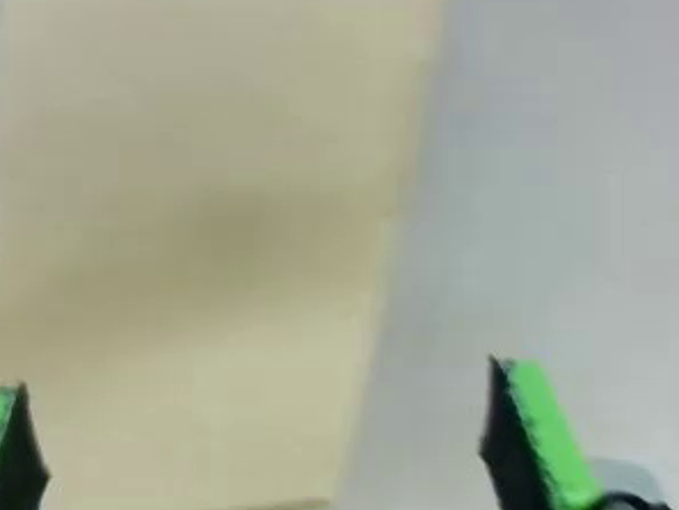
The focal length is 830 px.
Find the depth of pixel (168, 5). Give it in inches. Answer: 7.5
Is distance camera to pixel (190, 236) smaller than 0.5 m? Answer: yep
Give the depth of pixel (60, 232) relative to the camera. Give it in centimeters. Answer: 19.7
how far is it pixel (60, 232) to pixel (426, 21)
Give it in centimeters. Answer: 11.5
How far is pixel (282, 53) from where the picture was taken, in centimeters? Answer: 20.9
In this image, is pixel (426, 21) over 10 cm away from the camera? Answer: yep
